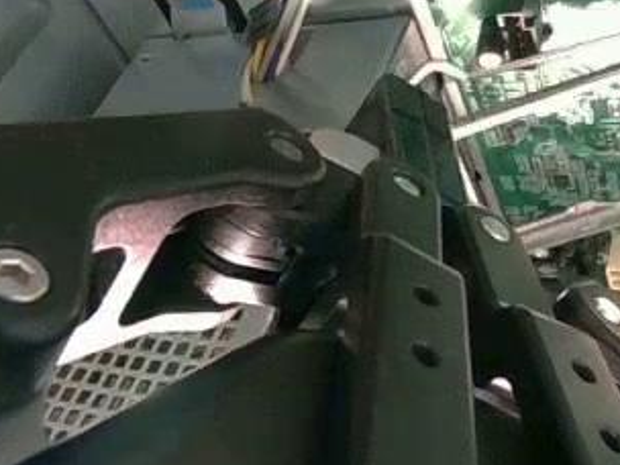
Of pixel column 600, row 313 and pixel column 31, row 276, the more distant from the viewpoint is pixel column 600, row 313.
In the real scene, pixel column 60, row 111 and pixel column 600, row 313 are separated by 0.165 metres, point to point.
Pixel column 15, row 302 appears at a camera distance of 0.073 metres.
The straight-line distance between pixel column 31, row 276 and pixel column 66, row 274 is 0.003 metres.
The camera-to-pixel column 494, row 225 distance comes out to 0.126 metres.
